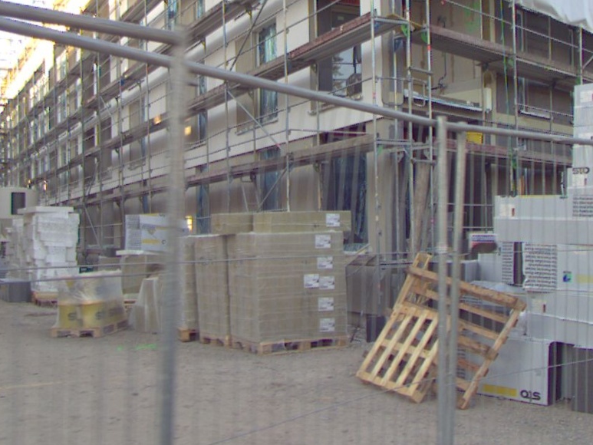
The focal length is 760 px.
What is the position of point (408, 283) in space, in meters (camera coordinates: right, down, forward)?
(1.10, 0.59, 7.78)

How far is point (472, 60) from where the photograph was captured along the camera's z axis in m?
17.5

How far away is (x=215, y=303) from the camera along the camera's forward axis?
9.62m

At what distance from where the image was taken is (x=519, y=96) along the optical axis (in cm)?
1585

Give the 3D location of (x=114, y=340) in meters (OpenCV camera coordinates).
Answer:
(-2.49, 1.54, 10.22)

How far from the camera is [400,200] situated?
1439 cm

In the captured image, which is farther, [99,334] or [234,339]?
[99,334]

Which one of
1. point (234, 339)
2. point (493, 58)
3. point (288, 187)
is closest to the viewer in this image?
point (234, 339)

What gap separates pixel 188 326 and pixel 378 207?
410 cm

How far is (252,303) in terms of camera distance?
29.0 ft

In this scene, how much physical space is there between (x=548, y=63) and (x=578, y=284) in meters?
11.7

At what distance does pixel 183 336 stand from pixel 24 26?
869cm

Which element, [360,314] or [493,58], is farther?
[493,58]

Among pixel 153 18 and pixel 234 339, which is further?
pixel 234 339

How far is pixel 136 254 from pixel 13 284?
3908 mm

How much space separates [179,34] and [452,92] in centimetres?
1632

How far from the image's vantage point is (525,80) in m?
18.5

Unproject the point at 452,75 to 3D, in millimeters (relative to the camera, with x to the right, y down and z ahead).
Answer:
(3523, -3245, 17862)

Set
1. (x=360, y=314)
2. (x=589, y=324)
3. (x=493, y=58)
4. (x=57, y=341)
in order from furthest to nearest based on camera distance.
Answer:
(x=493, y=58) → (x=360, y=314) → (x=57, y=341) → (x=589, y=324)

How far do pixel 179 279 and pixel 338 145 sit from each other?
4.51 metres

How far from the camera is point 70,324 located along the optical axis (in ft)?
36.7

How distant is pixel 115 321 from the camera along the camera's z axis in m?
11.6

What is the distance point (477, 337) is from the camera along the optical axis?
266 inches
